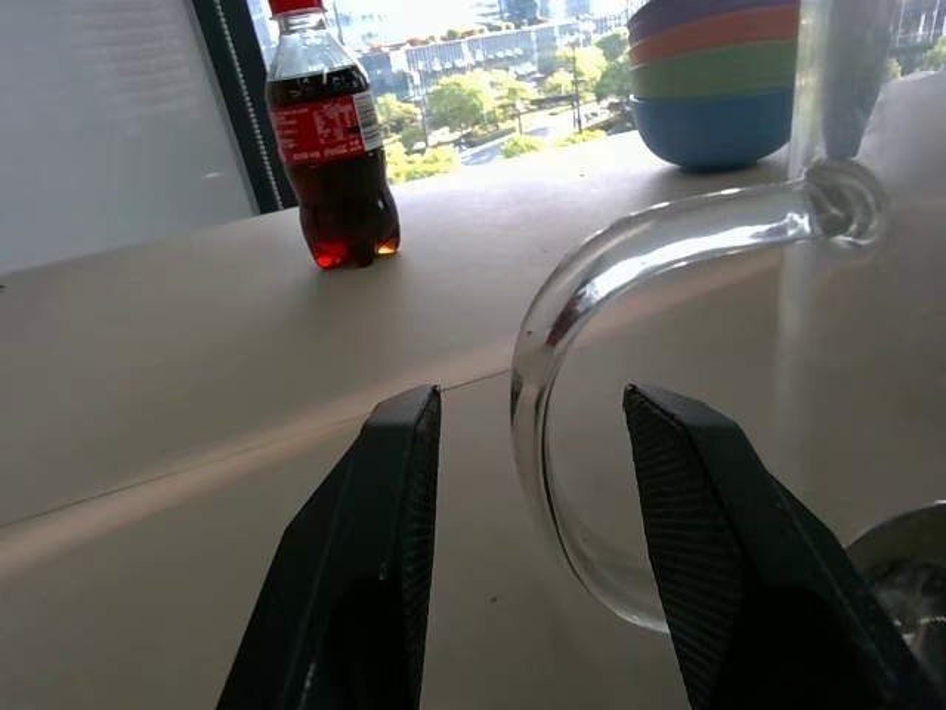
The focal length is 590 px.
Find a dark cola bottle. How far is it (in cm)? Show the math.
Pixel: (331, 141)
Opposite edges: (277, 142), (378, 119)
Apparent span = sqrt((378 - 277)**2 + (142 - 119)**2) = 104 px
Physical span ~ 5.7 cm
Distance = focal length * physical span / apparent span = 590 * 5.7 / 104 = 32.3 cm
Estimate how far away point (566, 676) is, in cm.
9.2
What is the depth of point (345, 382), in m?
0.216
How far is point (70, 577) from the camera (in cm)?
14.6
